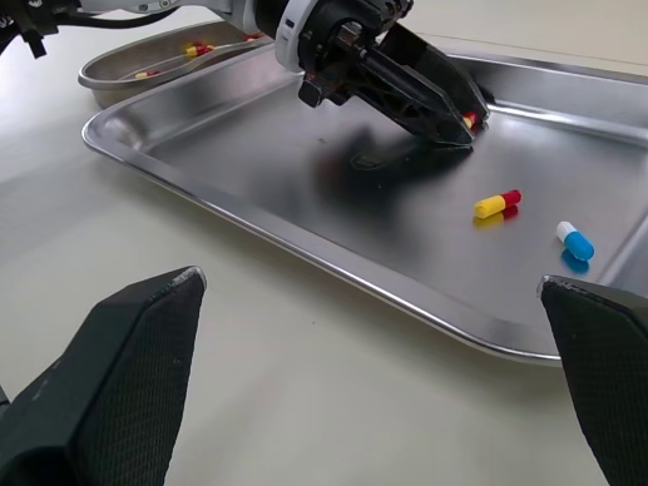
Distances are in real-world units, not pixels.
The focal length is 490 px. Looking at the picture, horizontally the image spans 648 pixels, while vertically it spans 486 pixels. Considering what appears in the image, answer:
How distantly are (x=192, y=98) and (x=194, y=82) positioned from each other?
0.011 m

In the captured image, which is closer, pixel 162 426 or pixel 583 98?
pixel 162 426

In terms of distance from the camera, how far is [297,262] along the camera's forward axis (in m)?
0.204

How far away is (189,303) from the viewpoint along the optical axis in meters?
0.094

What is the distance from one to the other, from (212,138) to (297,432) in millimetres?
217

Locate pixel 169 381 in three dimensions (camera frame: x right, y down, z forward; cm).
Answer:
(-2.6, 2.3, 8.1)

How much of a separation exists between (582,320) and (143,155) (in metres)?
0.218

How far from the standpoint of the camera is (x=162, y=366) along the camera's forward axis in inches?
3.08

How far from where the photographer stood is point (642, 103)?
9.61 inches

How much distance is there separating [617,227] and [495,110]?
12.1 cm

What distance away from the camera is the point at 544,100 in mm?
277

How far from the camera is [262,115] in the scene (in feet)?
1.092

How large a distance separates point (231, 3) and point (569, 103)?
7.80 inches

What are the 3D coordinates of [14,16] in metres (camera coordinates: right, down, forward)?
(-0.152, -0.111, 0.245)

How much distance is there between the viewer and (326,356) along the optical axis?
0.536 feet

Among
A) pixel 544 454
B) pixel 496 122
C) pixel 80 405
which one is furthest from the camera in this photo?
pixel 496 122

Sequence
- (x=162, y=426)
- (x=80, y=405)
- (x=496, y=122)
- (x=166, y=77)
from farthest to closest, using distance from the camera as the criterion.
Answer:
(x=166, y=77), (x=496, y=122), (x=162, y=426), (x=80, y=405)

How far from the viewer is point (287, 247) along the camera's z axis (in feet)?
0.573

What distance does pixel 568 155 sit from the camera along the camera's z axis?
9.63 inches

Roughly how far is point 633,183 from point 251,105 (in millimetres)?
243

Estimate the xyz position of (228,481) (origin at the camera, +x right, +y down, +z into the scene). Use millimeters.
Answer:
(-26, 66, 133)

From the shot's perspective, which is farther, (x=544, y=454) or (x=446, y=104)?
(x=446, y=104)

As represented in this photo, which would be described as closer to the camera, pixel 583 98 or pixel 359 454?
pixel 359 454
